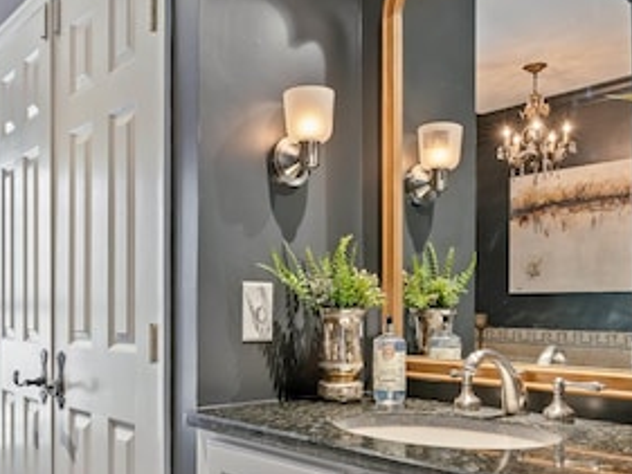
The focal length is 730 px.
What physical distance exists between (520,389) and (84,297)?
127 cm

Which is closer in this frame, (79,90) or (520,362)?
(520,362)

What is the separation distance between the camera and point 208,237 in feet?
5.62

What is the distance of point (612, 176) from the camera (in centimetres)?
159

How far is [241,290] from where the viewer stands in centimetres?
176

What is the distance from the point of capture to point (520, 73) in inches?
70.5

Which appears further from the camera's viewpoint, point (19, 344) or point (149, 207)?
point (19, 344)

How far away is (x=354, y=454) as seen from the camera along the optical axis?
1.19 meters

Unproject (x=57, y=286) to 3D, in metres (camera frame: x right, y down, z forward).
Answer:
(-0.83, 0.16, 2.27)

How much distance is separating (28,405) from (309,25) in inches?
61.3

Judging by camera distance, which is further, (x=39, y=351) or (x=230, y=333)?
(x=39, y=351)

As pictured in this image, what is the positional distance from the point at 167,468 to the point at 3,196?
1512 mm

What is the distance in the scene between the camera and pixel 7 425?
8.40 ft

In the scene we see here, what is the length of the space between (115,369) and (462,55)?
1229 millimetres

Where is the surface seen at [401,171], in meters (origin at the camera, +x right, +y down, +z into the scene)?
(0.22, -0.17, 1.96)

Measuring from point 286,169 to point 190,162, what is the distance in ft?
0.82

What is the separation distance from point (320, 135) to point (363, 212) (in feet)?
1.03

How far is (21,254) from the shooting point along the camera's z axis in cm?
254

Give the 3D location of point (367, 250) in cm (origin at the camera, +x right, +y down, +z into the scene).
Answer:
(14, 4, 202)

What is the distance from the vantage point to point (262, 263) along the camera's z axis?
1.81 m

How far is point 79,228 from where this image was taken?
2.17 metres
